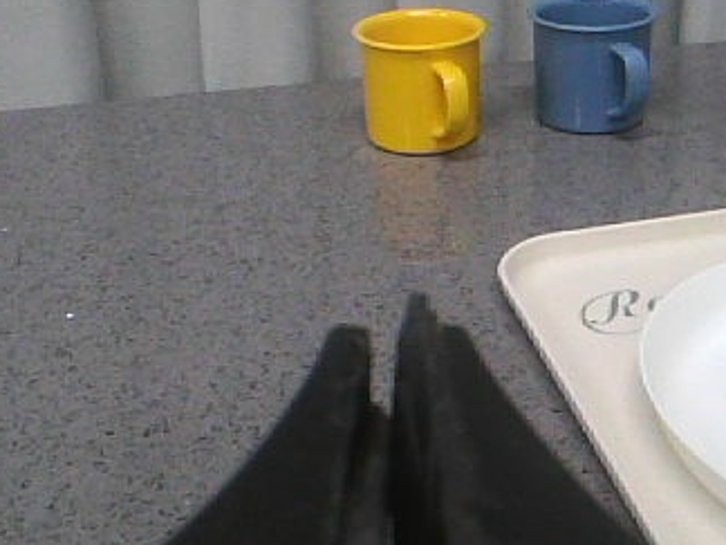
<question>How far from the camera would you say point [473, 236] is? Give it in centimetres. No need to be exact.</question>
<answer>54 cm</answer>
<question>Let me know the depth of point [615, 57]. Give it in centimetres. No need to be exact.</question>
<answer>62 cm</answer>
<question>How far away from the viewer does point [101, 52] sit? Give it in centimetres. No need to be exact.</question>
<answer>75 cm</answer>
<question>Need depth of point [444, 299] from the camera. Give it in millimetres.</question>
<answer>492 mm</answer>
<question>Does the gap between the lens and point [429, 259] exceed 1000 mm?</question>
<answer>no</answer>
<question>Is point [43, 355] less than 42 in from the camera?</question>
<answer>yes</answer>
